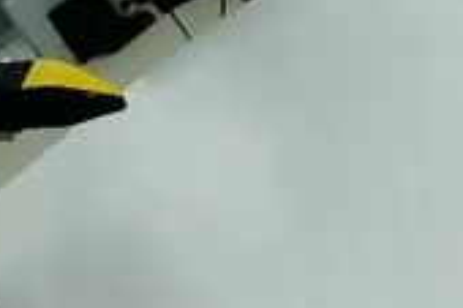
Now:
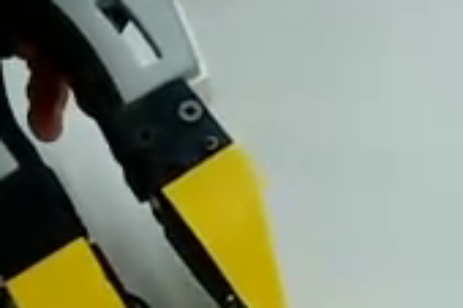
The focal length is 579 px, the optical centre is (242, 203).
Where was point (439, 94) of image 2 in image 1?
out of view
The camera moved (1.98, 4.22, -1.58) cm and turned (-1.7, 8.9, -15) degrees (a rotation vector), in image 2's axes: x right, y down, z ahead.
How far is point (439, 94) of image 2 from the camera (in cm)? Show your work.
Match in image 1: out of view, so can't triangulate
Depth ≈ 24.4 cm
